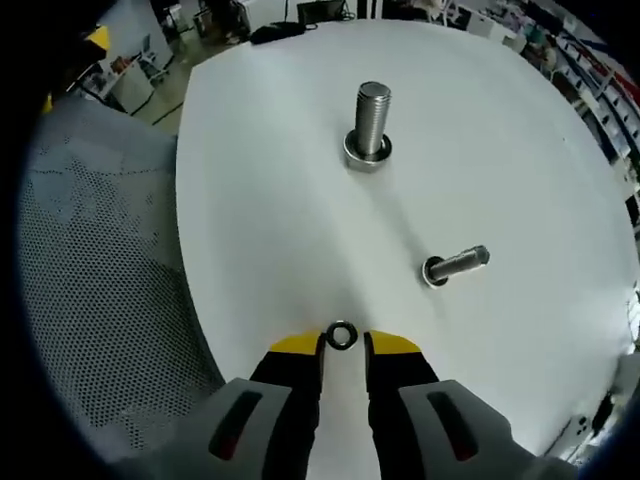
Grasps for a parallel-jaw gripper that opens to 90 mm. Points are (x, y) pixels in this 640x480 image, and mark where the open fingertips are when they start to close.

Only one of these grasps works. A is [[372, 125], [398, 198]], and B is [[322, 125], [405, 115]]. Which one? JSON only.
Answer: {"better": "B", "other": "finger_hits_object"}

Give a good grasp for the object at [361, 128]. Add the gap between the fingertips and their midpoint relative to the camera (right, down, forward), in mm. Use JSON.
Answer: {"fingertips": [[328, 124], [409, 130]], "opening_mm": 54, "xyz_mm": [22, -75, 123]}

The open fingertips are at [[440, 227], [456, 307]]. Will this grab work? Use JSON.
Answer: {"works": true}

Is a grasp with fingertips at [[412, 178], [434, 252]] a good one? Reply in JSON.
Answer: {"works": false, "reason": "finger_hits_object"}

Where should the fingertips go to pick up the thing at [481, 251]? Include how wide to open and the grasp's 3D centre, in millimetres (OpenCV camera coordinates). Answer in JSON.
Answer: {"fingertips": [[442, 239], [458, 293]], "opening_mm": 32, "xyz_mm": [63, 15, 103]}

